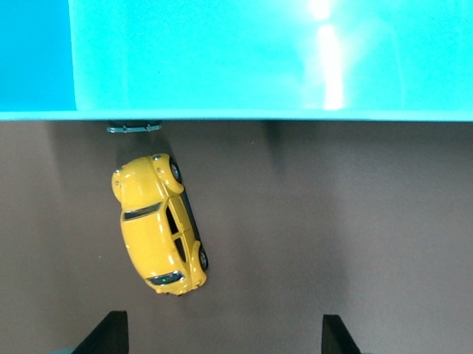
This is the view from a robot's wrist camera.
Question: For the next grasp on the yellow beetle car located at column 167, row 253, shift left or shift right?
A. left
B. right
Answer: A

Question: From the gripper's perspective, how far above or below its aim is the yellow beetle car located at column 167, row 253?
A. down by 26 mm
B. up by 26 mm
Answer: B

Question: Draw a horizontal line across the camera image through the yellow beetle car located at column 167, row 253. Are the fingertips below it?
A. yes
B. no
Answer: A

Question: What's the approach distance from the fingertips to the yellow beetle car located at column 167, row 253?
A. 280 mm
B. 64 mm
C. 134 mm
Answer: B

